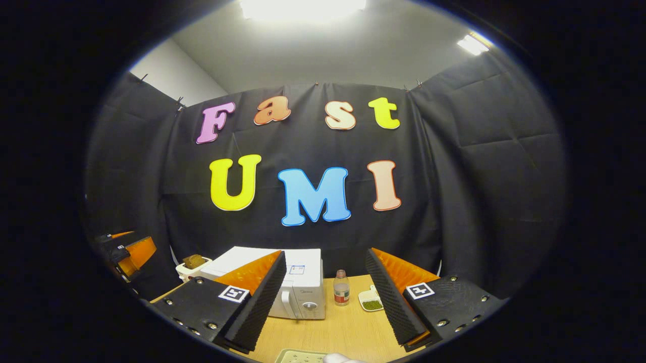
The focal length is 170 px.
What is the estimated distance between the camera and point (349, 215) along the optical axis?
0.786m

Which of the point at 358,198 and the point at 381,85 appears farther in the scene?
the point at 381,85

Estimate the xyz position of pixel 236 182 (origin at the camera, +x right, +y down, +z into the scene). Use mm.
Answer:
(-475, -17, 787)

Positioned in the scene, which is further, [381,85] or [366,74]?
[366,74]

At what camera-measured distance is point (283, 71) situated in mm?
1670

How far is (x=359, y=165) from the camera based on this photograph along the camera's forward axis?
839 mm

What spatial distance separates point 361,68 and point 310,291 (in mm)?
2484

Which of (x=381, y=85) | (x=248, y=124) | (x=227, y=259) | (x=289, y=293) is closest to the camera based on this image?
(x=289, y=293)

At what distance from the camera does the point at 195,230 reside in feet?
2.279

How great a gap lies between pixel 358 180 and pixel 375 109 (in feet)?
1.940

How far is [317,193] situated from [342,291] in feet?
1.720

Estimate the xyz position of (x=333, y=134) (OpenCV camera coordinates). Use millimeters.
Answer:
(55, -326, 871)

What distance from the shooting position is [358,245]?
29.88 inches

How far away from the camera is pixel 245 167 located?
80.2 cm

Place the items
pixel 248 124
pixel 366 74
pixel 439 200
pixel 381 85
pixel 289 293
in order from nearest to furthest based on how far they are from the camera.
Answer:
pixel 289 293
pixel 439 200
pixel 248 124
pixel 381 85
pixel 366 74

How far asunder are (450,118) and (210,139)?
146.0 cm

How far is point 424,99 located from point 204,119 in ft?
5.166

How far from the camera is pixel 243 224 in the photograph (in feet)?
2.473

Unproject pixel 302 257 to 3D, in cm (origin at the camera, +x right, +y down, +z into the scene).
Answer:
(-8.4, 31.3, 55.1)

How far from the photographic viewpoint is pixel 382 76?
5.365 feet

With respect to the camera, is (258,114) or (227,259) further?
(258,114)

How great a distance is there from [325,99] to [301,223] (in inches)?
34.80

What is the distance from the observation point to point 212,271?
14.28 inches
